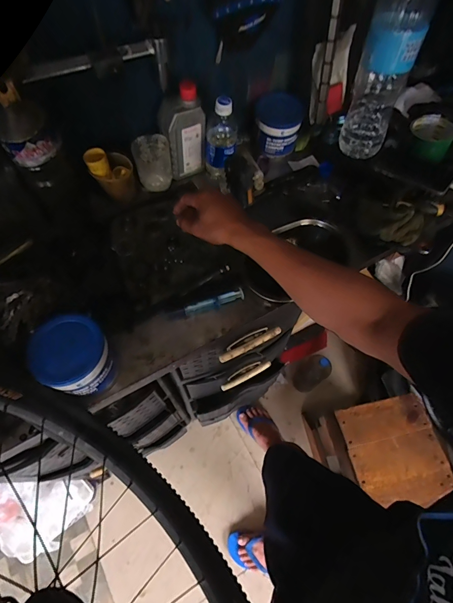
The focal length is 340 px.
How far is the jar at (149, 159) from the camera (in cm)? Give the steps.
Opposite edges: (148, 135), (156, 192)
True size ≈ 11.7 cm
Size in pixels = √((156 − 148)² + (192 − 135)²) = 58 px
Distance = focal length × true size ÷ size in pixels = 340 × 11.7 ÷ 58 = 68.6 cm
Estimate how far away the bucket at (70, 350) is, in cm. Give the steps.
Opposite edges: (26, 358), (112, 359)
True size ≈ 12.7 cm
Size in pixels = √((112 − 26)² + (359 − 358)²) = 86 px
Distance = focal length × true size ÷ size in pixels = 340 × 12.7 ÷ 86 = 50.2 cm
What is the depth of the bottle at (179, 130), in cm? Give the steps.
Opposite edges: (179, 86), (202, 170)
True size ≈ 17.3 cm
Size in pixels = √((202 − 179)² + (170 − 86)²) = 87 px
Distance = focal length × true size ÷ size in pixels = 340 × 17.3 ÷ 87 = 67.6 cm
